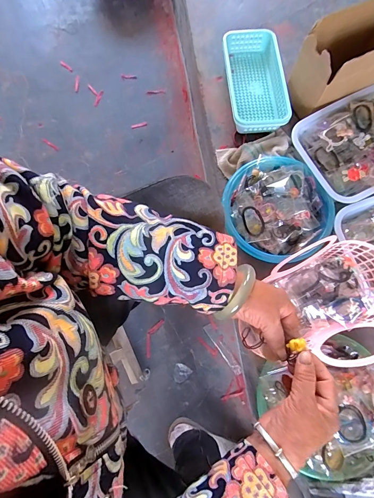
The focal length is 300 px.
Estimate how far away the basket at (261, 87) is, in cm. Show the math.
Edge pixels: (248, 29), (265, 132)
Real span ≈ 25.1 cm
Span in the image = √((265 - 248)² + (132 - 29)²) = 104 px
Depth = focal length × real span / span in the image = 300 × 25.1 / 104 = 72.4 cm
